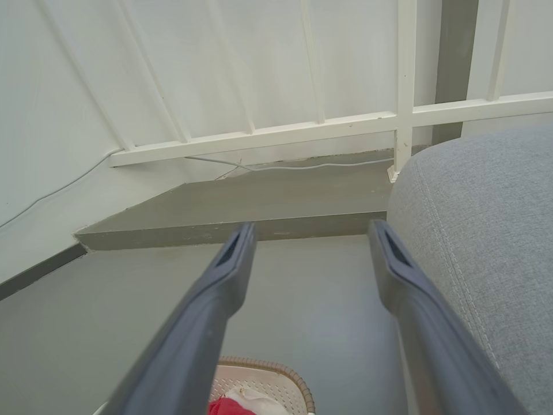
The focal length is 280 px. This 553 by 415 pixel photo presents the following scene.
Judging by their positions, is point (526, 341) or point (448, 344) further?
point (526, 341)

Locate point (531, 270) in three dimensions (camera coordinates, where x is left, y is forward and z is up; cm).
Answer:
(-18.0, 17.9, -4.5)

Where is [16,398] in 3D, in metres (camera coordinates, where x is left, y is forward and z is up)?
(0.539, 0.588, -0.396)

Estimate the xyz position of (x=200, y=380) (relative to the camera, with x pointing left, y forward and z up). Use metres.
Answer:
(0.017, 0.064, -0.039)

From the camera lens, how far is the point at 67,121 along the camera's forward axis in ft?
2.649

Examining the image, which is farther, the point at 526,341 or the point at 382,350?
the point at 382,350

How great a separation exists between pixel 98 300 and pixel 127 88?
60.3 centimetres

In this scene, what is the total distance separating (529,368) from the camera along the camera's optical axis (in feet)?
0.467

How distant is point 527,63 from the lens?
0.632 metres

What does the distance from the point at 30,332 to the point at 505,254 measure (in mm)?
1012

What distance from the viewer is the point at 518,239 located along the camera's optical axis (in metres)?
0.203

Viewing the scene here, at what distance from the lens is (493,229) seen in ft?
0.731

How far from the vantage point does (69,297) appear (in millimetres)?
813

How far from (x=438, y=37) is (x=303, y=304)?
83.8cm

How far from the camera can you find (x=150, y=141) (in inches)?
37.08

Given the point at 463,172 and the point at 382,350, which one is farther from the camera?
the point at 382,350

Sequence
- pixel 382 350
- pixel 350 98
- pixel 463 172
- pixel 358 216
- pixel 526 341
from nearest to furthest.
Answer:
pixel 526 341 < pixel 463 172 < pixel 382 350 < pixel 358 216 < pixel 350 98

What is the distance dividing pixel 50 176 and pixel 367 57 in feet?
3.227

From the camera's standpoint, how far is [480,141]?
0.334 metres

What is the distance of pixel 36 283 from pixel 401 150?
115.5cm

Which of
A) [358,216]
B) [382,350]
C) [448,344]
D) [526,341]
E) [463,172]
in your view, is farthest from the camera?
[358,216]

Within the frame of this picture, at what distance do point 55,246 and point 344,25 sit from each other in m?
1.102

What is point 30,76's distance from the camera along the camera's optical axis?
728 mm
